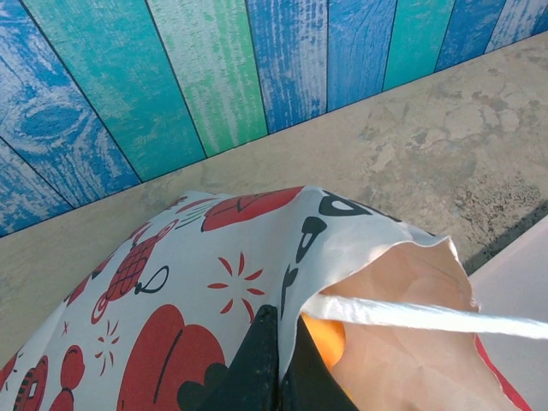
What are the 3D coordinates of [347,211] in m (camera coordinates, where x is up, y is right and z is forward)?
(-0.002, 0.022, 0.105)

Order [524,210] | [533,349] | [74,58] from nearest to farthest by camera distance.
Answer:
[533,349] < [74,58] < [524,210]

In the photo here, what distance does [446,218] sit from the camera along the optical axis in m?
0.366

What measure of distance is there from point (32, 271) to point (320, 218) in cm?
40.8

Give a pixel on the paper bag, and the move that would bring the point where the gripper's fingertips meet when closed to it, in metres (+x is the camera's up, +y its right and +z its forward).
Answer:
(171,299), offset (-0.008, -0.047, 0.052)

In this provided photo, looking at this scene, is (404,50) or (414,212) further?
(404,50)

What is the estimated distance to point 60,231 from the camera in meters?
0.407

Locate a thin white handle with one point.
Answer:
(428, 319)

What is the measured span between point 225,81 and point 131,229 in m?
0.210

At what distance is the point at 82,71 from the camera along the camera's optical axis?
12.94 inches

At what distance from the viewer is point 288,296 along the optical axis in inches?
3.48

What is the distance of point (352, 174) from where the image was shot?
0.412 meters

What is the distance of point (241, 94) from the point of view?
421mm

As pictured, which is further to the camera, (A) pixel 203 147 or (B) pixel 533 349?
(A) pixel 203 147

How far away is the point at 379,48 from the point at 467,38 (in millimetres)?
162

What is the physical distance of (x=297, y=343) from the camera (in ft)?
0.228

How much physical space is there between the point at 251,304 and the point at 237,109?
0.354m

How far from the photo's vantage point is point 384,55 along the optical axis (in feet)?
1.514

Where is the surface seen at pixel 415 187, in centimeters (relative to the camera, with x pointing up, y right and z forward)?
(2.1, 16.5, 39.3)
